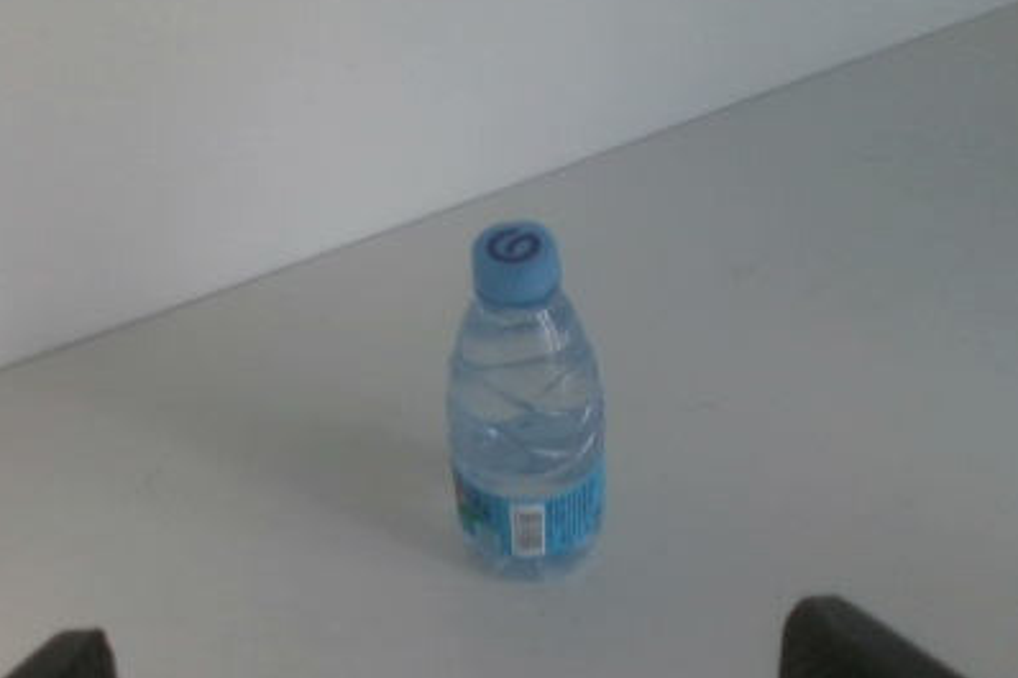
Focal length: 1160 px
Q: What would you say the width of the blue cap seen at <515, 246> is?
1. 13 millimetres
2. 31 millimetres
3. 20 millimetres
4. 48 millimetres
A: 2. 31 millimetres
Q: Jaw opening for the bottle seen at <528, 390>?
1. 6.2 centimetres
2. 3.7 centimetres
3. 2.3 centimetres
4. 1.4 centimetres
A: 1. 6.2 centimetres
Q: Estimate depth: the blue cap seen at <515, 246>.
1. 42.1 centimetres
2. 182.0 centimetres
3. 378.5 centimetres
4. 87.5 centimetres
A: 1. 42.1 centimetres
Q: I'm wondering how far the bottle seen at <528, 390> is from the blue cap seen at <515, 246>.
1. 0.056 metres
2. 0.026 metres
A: 1. 0.056 metres
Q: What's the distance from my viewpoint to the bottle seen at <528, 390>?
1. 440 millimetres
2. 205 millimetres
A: 1. 440 millimetres
